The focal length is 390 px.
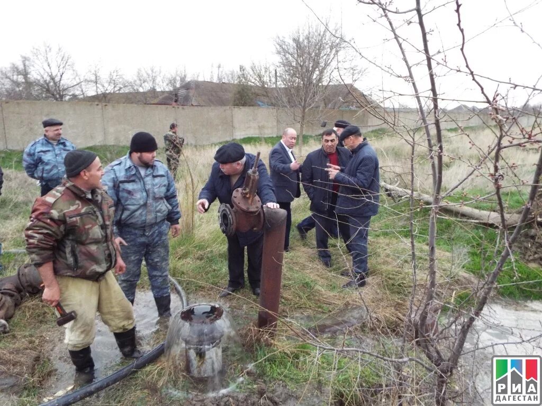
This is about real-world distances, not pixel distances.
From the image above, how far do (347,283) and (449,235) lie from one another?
4.93ft

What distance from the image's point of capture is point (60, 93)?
25.2m

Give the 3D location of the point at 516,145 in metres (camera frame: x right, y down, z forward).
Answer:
(1.01, -0.24, 1.59)

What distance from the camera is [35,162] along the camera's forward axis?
5.52 metres

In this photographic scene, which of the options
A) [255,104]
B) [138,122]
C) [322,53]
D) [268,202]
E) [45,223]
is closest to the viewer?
[45,223]

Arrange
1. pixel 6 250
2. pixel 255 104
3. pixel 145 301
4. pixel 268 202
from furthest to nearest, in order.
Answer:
pixel 255 104 > pixel 6 250 > pixel 145 301 > pixel 268 202

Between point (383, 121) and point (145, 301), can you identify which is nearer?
point (383, 121)

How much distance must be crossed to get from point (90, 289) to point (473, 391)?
2613mm

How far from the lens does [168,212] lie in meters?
3.53

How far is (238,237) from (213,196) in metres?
0.49

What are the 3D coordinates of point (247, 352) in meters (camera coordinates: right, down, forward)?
(-0.18, 1.20, 3.10)

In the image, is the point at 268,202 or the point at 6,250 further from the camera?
the point at 6,250

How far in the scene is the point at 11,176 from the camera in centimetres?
930

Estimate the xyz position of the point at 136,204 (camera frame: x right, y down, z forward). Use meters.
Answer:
(-1.13, 0.02, 3.26)

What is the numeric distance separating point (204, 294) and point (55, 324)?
1442mm

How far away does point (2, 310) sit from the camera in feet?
11.7

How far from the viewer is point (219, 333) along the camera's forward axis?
2.80m

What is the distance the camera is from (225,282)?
179 inches

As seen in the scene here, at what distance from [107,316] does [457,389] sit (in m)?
2.44

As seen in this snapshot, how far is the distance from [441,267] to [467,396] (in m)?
2.48

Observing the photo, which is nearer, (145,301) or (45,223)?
(45,223)

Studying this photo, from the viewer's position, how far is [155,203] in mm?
3373

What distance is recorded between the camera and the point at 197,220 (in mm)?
6180
